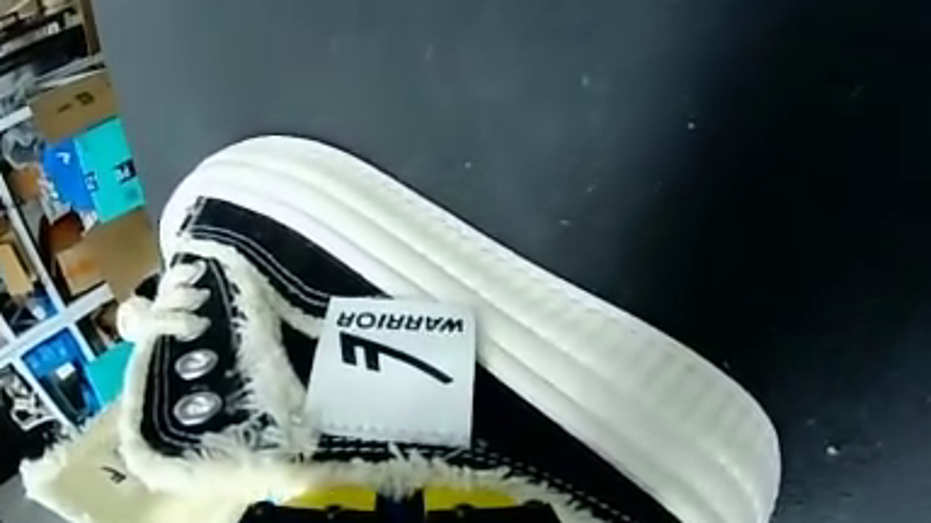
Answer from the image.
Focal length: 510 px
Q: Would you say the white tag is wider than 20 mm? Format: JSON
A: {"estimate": true}
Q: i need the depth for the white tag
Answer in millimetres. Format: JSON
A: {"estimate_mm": 108}
